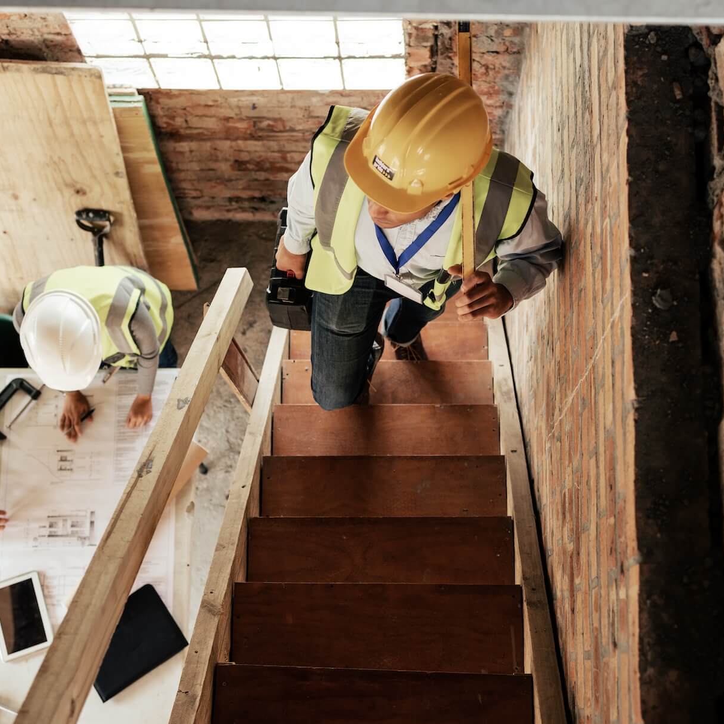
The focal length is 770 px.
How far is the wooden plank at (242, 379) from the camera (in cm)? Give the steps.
Opposite edges: (233, 338), (248, 410)
True size ≈ 38.0 cm
Apparent size = √((248 - 233)² + (410 - 338)²) = 74 px
Depth = focal length · true size / apparent size = 770 · 38.0 / 74 = 395.4 cm
